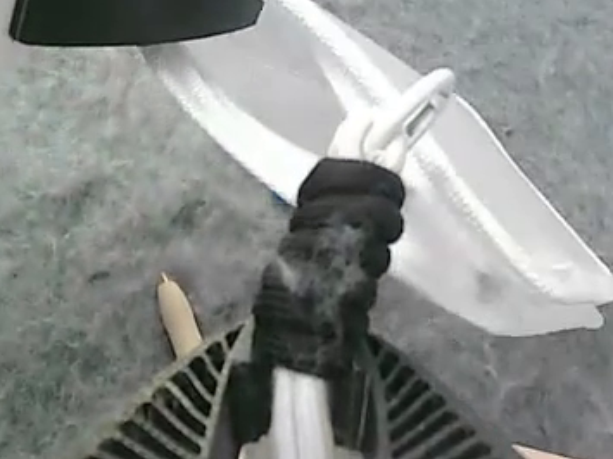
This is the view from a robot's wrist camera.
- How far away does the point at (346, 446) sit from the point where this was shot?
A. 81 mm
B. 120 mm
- B.
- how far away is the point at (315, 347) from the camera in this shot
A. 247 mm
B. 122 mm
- B.
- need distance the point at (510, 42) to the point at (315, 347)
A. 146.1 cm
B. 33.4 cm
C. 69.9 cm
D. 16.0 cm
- B.
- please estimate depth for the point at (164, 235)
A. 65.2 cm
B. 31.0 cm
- B.
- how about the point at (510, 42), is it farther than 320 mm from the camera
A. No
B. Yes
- B.
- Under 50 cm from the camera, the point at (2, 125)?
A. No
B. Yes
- B.
